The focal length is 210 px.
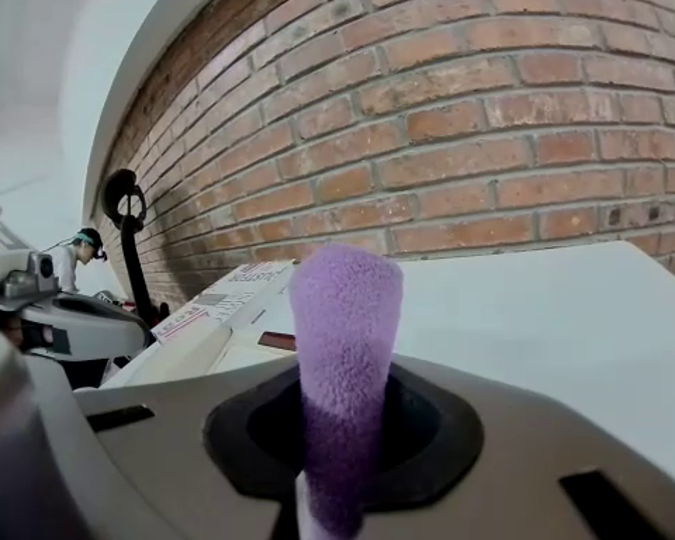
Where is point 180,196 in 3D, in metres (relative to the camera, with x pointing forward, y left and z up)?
(0.570, 0.504, 0.223)

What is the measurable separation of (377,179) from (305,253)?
0.223 m

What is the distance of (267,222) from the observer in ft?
1.523

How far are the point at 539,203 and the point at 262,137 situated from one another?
1.668 feet

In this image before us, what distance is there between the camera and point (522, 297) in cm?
19.9

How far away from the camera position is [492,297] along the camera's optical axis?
22.0 cm

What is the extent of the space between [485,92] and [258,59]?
41.3 cm

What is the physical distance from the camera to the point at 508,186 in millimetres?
245

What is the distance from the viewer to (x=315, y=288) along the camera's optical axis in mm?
73

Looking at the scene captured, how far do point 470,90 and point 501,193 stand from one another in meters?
0.158

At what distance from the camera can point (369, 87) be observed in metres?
0.255

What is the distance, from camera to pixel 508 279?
235mm

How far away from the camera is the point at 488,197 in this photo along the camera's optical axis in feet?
0.871

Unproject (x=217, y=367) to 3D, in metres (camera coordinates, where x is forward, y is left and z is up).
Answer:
(0.151, 0.094, -0.078)

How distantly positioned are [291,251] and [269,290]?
0.467ft

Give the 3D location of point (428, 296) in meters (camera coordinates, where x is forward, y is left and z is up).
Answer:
(0.267, -0.119, -0.036)

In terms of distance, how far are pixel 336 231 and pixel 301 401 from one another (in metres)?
0.351

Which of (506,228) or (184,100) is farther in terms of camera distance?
(184,100)

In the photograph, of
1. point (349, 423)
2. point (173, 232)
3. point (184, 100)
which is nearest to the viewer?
point (349, 423)

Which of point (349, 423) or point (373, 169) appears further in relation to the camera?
point (373, 169)

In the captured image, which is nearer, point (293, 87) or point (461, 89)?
point (461, 89)

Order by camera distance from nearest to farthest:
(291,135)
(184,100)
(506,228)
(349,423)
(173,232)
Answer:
(349,423) < (506,228) < (291,135) < (184,100) < (173,232)

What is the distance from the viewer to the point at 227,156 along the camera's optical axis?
0.424 metres
